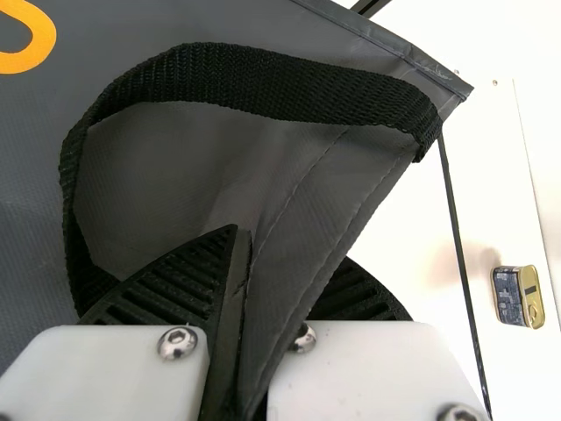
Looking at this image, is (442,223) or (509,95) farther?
(509,95)

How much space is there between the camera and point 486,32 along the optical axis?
0.524 meters

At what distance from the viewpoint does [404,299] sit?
0.451m

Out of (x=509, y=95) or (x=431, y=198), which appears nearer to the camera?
(x=431, y=198)

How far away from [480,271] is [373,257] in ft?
0.801

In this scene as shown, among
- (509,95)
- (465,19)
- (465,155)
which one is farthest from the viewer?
(509,95)

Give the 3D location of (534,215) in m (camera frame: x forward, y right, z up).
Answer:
(0.681, 0.511, -0.021)

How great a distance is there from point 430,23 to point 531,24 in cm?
17.7

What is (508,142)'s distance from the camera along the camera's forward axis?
2.194ft

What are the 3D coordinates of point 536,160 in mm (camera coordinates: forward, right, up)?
(693, 523, 92)

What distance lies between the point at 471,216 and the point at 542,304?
0.182 meters

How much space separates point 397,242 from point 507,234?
0.298m

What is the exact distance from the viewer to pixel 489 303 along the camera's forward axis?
552 mm

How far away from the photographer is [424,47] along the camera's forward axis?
0.544 meters

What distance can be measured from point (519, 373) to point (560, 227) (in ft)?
0.999

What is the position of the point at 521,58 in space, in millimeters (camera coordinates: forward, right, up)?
(628, 447, 272)

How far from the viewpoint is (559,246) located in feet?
2.224

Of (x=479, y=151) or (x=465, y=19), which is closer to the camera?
(x=465, y=19)

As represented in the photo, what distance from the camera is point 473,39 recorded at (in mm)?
541

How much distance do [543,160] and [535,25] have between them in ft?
0.926

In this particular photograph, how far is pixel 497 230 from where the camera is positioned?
1.964 feet

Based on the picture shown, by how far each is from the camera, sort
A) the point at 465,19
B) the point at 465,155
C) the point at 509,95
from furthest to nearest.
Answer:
the point at 509,95 → the point at 465,155 → the point at 465,19

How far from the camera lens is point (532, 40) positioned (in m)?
0.569
